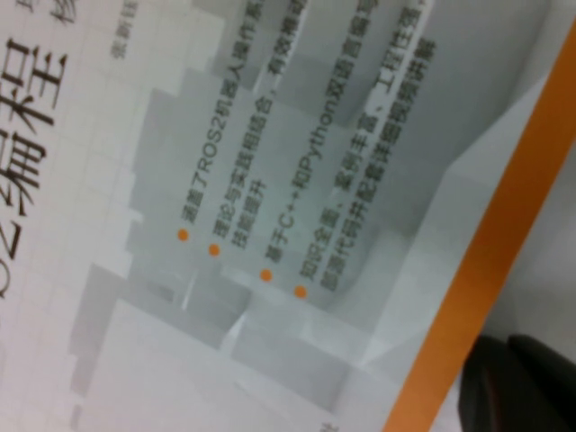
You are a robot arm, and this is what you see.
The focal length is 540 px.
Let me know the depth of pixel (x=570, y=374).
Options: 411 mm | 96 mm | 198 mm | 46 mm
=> 96 mm
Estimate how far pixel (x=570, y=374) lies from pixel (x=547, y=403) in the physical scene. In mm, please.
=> 12 mm
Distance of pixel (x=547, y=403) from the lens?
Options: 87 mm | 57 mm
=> 87 mm
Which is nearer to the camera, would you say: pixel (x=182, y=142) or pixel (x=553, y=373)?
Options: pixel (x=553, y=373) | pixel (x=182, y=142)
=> pixel (x=553, y=373)
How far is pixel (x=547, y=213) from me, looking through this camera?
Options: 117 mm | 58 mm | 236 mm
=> 117 mm
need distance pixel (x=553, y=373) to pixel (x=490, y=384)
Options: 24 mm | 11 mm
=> 11 mm
